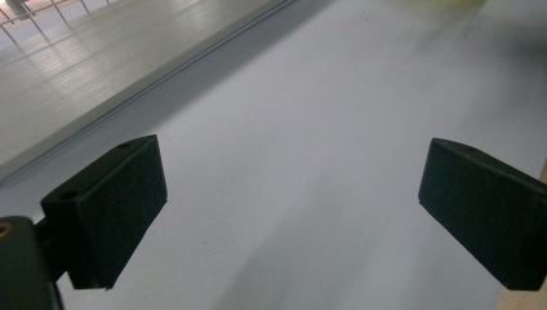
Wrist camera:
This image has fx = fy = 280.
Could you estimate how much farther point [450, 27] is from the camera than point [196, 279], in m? 0.14 m
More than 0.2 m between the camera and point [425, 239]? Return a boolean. false
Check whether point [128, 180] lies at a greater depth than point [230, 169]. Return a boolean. false
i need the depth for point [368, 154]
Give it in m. 0.19 m
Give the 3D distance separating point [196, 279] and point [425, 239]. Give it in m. 0.13 m
